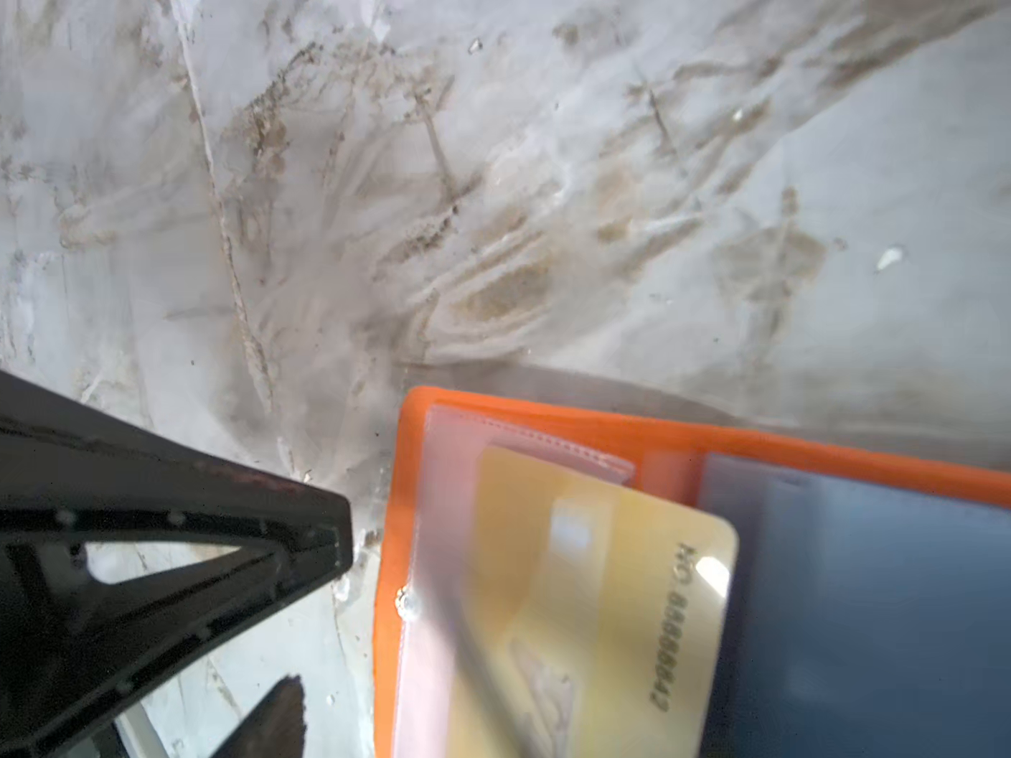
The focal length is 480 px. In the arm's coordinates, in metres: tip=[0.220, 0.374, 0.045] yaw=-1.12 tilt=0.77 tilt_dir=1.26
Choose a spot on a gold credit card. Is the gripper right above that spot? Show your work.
Gold credit card: at (600, 569)
Going straight down, the gripper lands at: (483, 692)
Error right in the image ≈ 0.026 m
Error up in the image ≈ 0.029 m
Image right, in the arm's axes = (cos(yaw), sin(yaw)) = (cos(-1.12), sin(-1.12)) = (0.436, -0.900)
Image up, in the arm's axes = (-sin(yaw), cos(yaw)) = (0.900, 0.436)
Move = error right × image right + error up × image up = 0.026 × (0.436, -0.900) + 0.029 × (0.900, 0.436) = (0.037, -0.011) m
Target = tip + move = (0.220, 0.374) + (0.037, -0.011) = (0.257, 0.363) m
Length of the move = √(0.037² + (-0.011)²) = 0.039 m
Lined up (within 0.02 m)? 0.039 ≥ 0.02, so no
